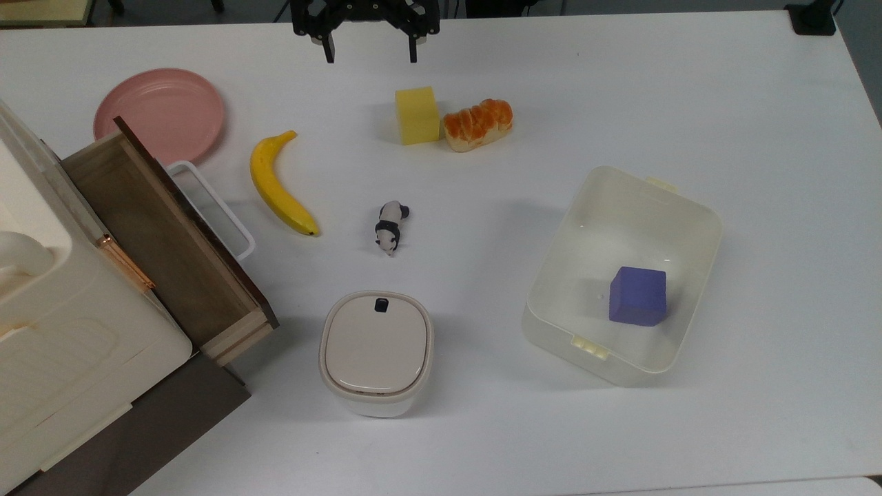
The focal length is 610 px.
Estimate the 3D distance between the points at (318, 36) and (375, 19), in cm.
6.5
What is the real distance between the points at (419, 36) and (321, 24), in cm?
10.3
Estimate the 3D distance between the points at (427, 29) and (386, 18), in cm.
4.6
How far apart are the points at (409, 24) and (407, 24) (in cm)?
0.4
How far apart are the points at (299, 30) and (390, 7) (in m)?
0.102
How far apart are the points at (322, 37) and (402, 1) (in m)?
0.094
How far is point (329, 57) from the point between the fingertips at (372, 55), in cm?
4.9
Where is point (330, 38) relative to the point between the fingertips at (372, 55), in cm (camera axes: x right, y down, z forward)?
-4.4, -1.3, -1.9
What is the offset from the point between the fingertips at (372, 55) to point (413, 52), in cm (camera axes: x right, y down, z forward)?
4.8, 0.3, -1.9
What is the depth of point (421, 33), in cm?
65.4
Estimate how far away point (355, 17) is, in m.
0.630
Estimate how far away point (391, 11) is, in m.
0.617
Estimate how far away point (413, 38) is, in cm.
65.4
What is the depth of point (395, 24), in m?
0.629
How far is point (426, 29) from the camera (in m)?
0.642
